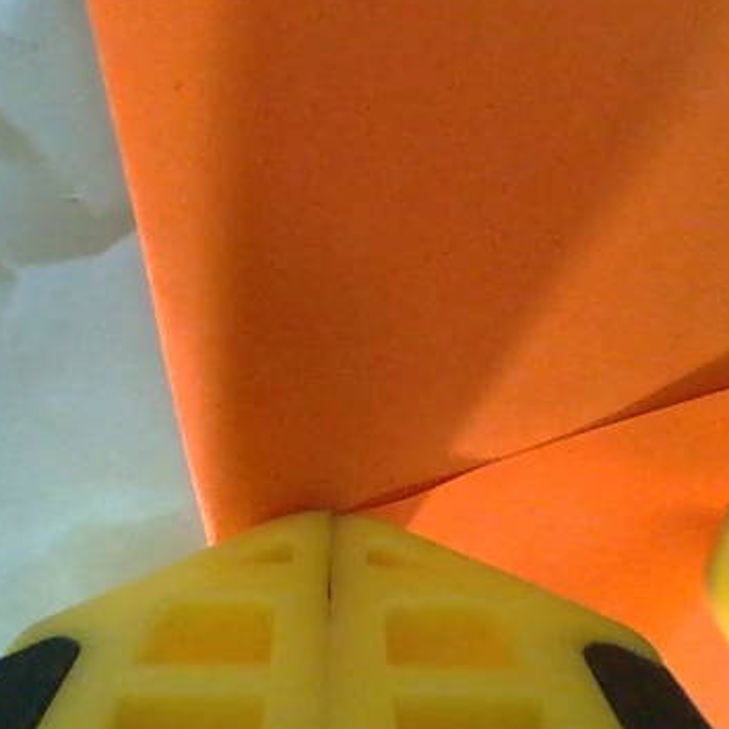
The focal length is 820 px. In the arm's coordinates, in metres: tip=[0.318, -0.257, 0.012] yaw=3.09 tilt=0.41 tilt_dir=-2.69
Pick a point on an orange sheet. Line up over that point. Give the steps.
Orange sheet: at (504, 60)
Going straight down, the gripper lands at: (328, 553)
Error right in the image ≈ 0.018 m
Error up in the image ≈ 0.056 m
Image right, in the arm's axes = (cos(yaw), sin(yaw)) = (cos(3.09), sin(3.09)) = (-0.999, 0.052)
Image up, in the arm's axes = (-sin(yaw), cos(yaw)) = (-0.052, -0.999)
Move = error right × image right + error up × image up = 0.018 × (-0.999, 0.052) + 0.056 × (-0.052, -0.999) = (-0.021, -0.055) m
Target = tip + move = (0.318, -0.257) + (-0.021, -0.055) = (0.297, -0.312) m
Length of the move = √((-0.021)² + (-0.055)²) = 0.059 m
Already lined up (within 0.02 m)? 0.059 ≥ 0.02, so no
